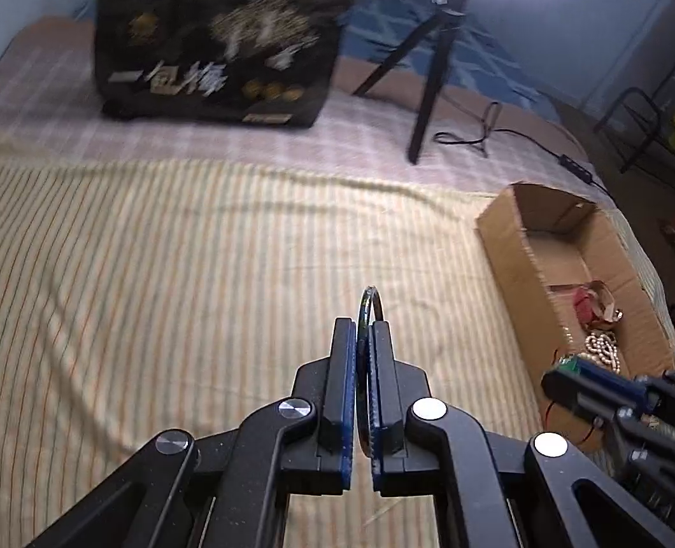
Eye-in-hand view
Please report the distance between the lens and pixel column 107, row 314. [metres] Around 0.231 metres.
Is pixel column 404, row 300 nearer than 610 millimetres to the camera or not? Yes
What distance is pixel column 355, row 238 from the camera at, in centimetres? Somewhere near 33.3 centimetres.
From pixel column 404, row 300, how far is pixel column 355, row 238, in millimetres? That's roughly 68 millimetres.
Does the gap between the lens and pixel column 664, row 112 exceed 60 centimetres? Yes
